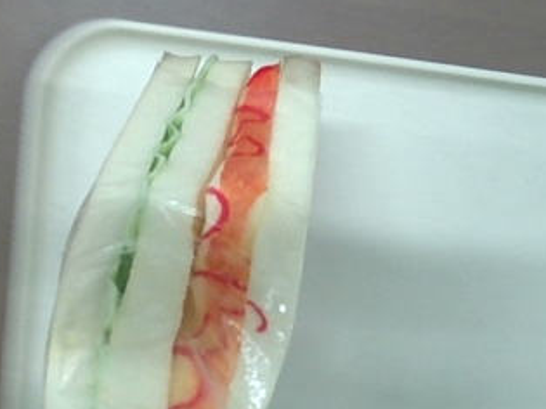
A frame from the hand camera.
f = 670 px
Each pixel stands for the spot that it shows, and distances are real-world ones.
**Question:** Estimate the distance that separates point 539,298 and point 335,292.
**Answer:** About 3.3 inches.

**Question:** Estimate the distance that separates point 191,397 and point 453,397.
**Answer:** About 8.0 inches.

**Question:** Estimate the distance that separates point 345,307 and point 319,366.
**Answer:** About 1.1 inches.

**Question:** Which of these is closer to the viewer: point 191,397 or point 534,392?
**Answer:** Point 191,397.

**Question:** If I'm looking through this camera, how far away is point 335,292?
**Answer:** About 11.3 inches.

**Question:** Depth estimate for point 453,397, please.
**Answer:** About 11.6 inches.

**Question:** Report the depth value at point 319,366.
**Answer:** About 11.4 inches.

